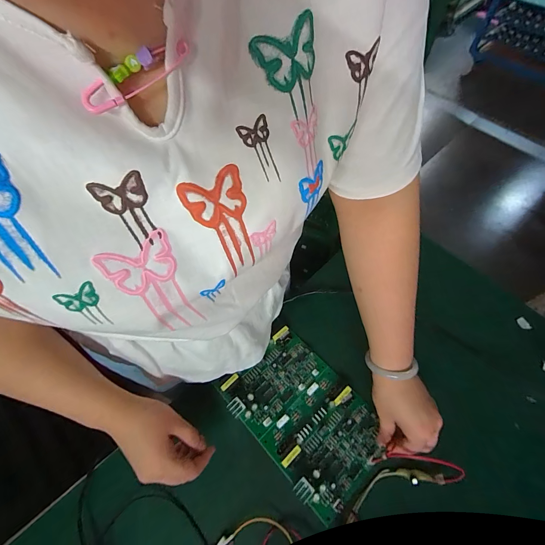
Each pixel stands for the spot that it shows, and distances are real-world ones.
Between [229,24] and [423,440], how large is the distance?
43.2cm

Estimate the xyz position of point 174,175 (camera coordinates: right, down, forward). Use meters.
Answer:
(-0.057, -0.057, 0.174)

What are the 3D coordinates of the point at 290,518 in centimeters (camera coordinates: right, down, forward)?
(2.3, 31.8, 38.4)

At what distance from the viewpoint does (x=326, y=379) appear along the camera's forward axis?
0.471 meters

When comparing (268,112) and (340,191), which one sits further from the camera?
(340,191)

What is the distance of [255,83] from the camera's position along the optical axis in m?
0.165

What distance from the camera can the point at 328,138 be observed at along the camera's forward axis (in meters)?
0.208

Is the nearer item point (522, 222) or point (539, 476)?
point (539, 476)

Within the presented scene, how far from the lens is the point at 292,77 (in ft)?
0.547

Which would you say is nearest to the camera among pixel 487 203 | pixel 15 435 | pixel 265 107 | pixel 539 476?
pixel 265 107

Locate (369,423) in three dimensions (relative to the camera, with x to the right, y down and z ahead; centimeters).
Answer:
(14.2, 22.2, 43.6)

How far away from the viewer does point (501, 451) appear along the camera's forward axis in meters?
0.509

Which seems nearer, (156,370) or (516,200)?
(156,370)

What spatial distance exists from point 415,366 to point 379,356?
4.8 centimetres

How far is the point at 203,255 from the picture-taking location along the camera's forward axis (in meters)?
0.206

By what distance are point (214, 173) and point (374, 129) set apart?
0.138m

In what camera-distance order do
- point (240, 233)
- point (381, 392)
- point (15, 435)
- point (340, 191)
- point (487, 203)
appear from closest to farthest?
point (240, 233) → point (340, 191) → point (381, 392) → point (15, 435) → point (487, 203)

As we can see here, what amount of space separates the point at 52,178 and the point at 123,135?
42 millimetres

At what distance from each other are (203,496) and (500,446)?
49.7 centimetres

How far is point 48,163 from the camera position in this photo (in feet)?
0.486

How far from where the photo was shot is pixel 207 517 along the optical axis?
38.8cm

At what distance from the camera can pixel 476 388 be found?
55.2cm

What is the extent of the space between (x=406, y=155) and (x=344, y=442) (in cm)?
38.5
